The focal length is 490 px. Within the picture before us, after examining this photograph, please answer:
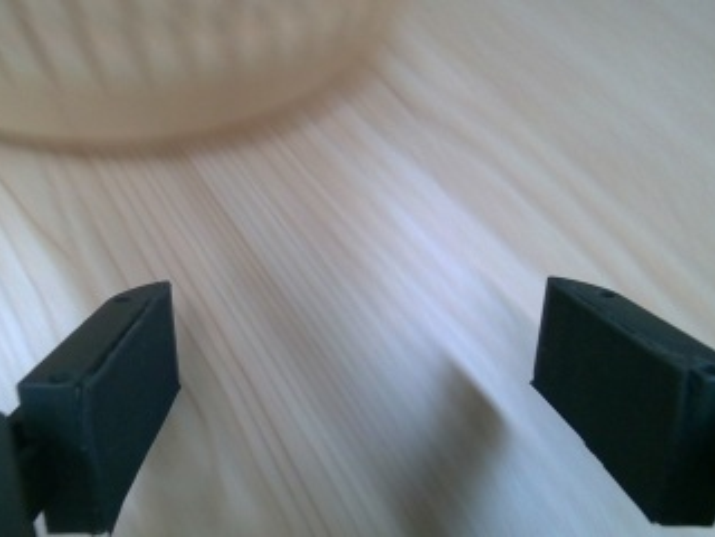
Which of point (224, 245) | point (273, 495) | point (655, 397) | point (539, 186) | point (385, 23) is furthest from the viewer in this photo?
point (385, 23)

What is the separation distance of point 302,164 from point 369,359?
5.9cm

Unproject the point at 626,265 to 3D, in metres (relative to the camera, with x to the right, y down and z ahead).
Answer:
(0.075, -0.001, 0.143)

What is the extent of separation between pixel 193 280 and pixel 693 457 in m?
0.097

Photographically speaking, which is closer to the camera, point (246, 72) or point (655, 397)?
point (655, 397)

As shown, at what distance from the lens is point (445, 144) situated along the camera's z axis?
5.98 inches

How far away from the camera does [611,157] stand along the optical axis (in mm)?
163

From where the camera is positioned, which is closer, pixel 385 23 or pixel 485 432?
pixel 485 432

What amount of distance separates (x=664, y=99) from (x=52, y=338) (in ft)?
0.688

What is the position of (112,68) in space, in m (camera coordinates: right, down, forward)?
(-0.057, -0.047, 0.108)

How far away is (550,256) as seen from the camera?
13.9cm

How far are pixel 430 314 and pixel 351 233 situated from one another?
29mm

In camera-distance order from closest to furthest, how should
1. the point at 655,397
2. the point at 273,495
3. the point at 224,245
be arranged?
the point at 655,397 < the point at 273,495 < the point at 224,245

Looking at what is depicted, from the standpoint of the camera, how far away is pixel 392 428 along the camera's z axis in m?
0.107

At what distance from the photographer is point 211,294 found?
0.113 m

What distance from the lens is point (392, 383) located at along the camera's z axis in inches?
4.40

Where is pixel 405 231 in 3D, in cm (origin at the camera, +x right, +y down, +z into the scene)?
(1.3, -1.0, 13.3)

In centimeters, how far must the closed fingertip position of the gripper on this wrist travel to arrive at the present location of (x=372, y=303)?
0.9

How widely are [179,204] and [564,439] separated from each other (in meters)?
0.108

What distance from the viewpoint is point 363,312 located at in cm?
11.9

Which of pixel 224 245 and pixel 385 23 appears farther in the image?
pixel 385 23

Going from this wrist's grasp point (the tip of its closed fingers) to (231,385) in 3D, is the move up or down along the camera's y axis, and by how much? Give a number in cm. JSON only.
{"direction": "down", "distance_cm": 1.9}

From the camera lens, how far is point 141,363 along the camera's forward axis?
0.233ft

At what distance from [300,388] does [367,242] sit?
0.043 m

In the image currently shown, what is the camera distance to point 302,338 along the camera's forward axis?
0.112 meters

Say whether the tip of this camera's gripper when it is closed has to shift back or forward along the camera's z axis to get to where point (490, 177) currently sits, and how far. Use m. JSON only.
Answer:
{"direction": "forward", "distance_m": 0.036}

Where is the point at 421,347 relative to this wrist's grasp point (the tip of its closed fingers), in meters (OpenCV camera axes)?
(0.016, 0.012, 0.005)
